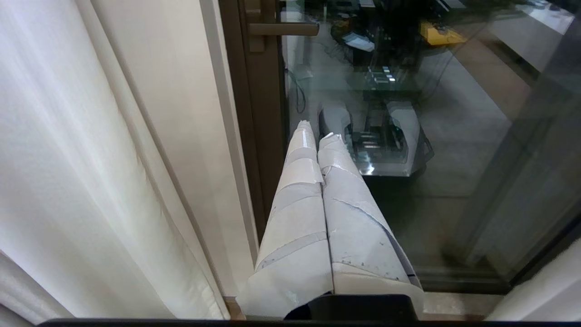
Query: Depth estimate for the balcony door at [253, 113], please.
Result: Around 0.646 m.
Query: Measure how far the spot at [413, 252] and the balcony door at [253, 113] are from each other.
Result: It's about 0.774 m.
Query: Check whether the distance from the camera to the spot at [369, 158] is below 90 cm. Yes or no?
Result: yes
